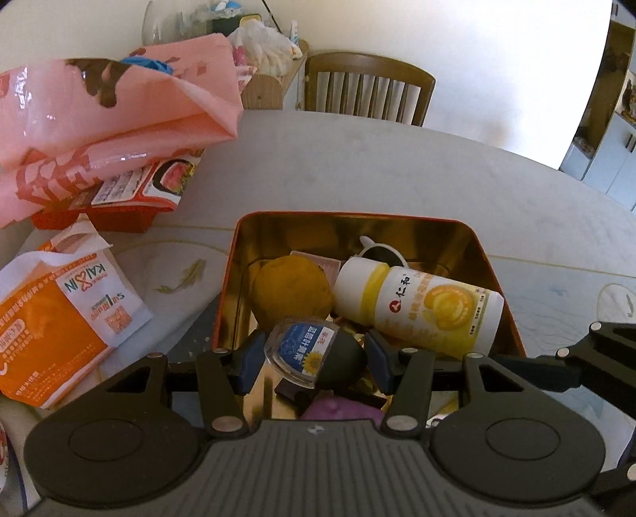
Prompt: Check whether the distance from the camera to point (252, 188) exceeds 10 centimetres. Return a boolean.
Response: true

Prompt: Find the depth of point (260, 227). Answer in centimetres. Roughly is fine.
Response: 22 centimetres

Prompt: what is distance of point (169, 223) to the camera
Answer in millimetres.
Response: 285 millimetres

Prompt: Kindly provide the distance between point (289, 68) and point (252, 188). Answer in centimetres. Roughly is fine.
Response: 45 centimetres

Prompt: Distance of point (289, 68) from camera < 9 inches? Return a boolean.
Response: false

